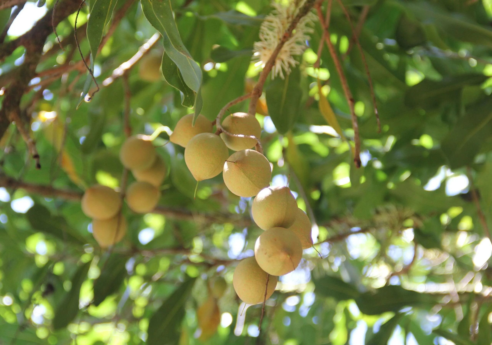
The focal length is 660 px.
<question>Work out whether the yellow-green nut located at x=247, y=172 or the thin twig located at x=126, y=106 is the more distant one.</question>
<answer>the thin twig</answer>
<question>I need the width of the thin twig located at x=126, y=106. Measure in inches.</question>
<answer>0.2 in</answer>
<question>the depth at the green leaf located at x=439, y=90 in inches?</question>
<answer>22.9 in</answer>
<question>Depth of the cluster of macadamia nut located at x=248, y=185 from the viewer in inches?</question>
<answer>15.0 in</answer>
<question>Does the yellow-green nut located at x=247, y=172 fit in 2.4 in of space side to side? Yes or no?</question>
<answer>yes</answer>
